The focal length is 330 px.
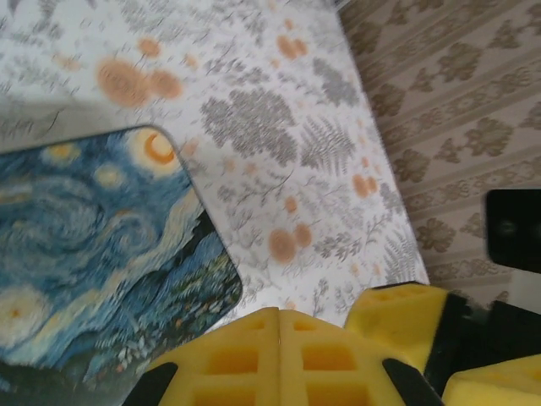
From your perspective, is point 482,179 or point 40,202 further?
point 482,179

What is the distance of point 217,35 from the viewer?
390 mm

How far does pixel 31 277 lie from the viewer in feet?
0.469

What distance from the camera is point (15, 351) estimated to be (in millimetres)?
133

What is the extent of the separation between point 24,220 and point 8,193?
14 mm

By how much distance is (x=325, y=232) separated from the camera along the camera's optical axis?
426 mm

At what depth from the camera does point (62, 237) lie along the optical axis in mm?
155

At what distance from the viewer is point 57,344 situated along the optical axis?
14.2cm

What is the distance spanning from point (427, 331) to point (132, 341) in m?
0.149

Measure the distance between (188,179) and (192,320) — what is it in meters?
0.087

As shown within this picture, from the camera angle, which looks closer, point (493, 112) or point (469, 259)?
point (493, 112)

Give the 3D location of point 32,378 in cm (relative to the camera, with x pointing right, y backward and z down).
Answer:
(-9.9, -13.4, 7.2)

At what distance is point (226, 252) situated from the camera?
0.716ft

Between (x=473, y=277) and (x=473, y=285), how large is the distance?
1.4 centimetres

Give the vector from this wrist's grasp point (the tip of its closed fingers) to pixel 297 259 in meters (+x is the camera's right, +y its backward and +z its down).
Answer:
(0.026, -0.280, 0.029)

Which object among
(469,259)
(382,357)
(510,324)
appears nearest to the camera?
(382,357)

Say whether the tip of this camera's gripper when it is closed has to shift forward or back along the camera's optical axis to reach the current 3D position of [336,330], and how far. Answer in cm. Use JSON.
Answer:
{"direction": "back", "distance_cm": 1.8}

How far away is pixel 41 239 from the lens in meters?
0.149

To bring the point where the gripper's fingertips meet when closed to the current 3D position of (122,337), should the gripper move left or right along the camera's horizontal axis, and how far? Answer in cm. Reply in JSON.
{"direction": "left", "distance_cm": 7.6}

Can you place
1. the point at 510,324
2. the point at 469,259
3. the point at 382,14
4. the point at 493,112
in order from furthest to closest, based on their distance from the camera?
the point at 382,14 > the point at 469,259 > the point at 493,112 > the point at 510,324

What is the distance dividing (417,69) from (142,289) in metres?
0.633

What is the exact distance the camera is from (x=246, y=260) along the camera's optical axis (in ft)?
1.060

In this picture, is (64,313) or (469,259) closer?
(64,313)

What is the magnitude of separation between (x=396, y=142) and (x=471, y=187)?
16.1 centimetres

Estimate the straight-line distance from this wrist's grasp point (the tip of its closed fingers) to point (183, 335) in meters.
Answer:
0.110

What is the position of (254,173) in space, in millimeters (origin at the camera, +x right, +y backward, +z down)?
(-21, -367, -33)

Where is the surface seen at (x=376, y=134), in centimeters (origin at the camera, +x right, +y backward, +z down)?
(19.5, -62.2, -13.1)
